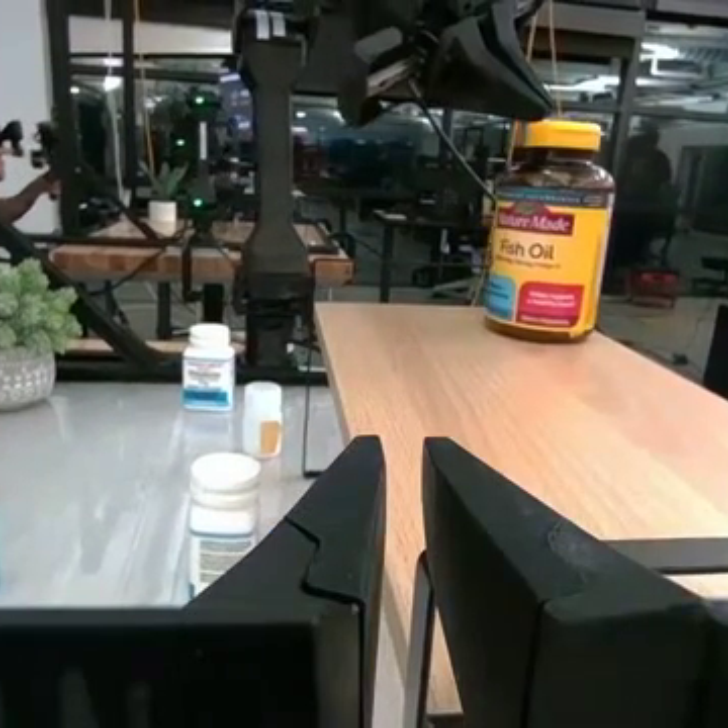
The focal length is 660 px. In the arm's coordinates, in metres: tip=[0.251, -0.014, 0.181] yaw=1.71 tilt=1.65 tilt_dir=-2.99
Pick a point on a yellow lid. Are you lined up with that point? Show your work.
Yellow lid: pixel (561, 136)
Where the gripper would land if lowered vertically: below the picture
Gap right in the picture ≈ 0.114 m
Gap up in the picture ≈ 0.347 m
Picture right, in the arm's axes = (cos(yaw), sin(yaw)) = (cos(1.71), sin(1.71)) = (-0.139, 0.990)
Picture up, in the arm's axes = (-sin(yaw), cos(yaw)) = (-0.990, -0.139)
Move = gap right × picture right + gap up × picture up = 0.114 × (-0.139, 0.990) + 0.347 × (-0.990, -0.139) = (-0.359, 0.065) m
New position = tip + move = (0.251, -0.014) + (-0.359, 0.065) = (-0.108, 0.051) m
Length of the move = √((-0.359)² + 0.065²) = 0.365 m
Lined up (within 0.02 m)? 0.365 ≥ 0.02, so no
